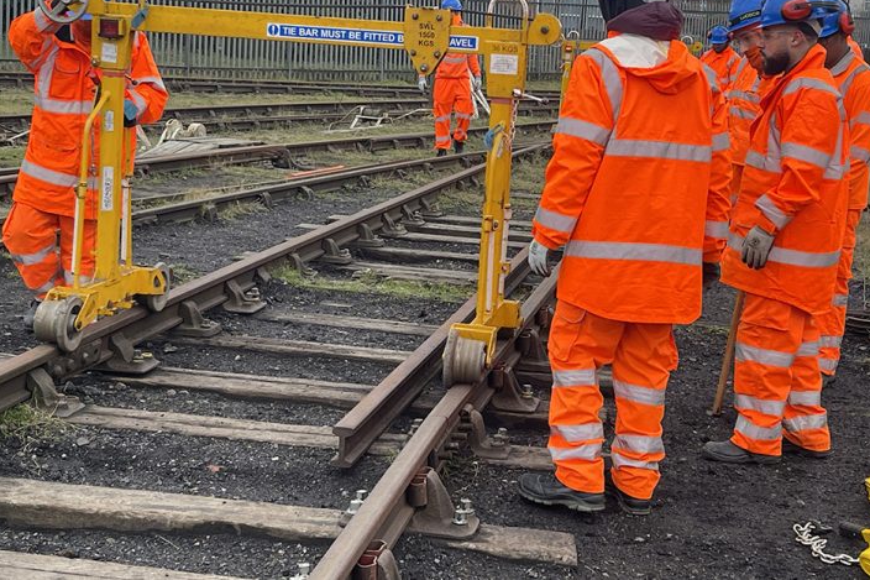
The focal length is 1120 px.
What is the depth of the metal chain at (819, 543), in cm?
425.0
